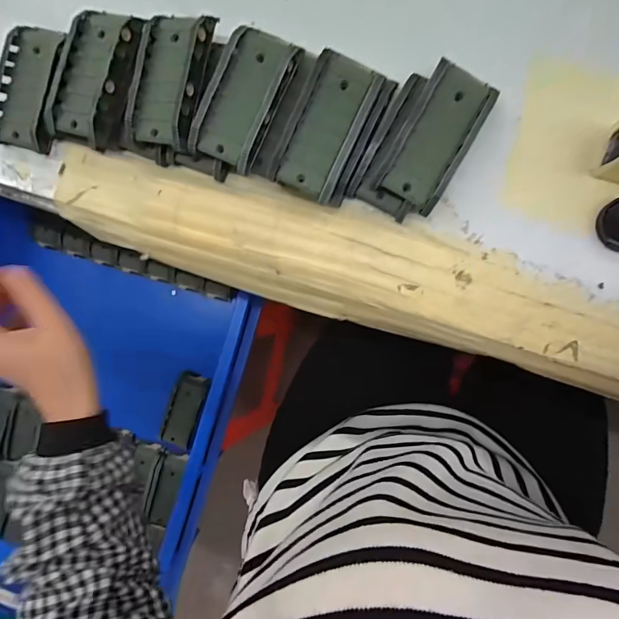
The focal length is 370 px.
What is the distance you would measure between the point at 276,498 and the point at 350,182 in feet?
0.900

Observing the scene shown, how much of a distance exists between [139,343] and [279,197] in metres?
0.499

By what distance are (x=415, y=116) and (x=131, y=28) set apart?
0.673 ft

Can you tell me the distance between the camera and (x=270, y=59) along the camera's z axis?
0.818 ft

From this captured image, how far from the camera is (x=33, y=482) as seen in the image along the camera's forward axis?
0.280 m

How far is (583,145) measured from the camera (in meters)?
0.251

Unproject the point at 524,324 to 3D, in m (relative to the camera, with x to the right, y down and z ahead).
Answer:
(0.145, 0.010, 0.249)

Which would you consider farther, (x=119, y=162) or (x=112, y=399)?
(x=112, y=399)

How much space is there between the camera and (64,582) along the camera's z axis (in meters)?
0.265

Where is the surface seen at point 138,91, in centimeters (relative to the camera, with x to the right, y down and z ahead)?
(-11.8, -15.1, 25.5)

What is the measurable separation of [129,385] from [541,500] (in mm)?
620

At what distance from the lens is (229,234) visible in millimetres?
266

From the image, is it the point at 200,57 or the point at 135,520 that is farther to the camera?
the point at 135,520

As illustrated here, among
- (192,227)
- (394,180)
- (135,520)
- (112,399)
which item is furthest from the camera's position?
(112,399)

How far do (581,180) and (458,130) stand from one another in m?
0.092

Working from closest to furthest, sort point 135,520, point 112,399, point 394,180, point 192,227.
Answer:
1. point 394,180
2. point 192,227
3. point 135,520
4. point 112,399

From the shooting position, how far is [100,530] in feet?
0.943

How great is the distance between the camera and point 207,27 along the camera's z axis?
0.818ft

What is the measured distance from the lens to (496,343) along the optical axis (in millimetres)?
253

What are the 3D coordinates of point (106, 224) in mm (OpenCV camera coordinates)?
(-160, -67, 291)

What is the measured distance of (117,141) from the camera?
27.6cm

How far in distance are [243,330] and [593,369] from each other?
1.236ft

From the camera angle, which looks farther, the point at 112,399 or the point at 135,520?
the point at 112,399
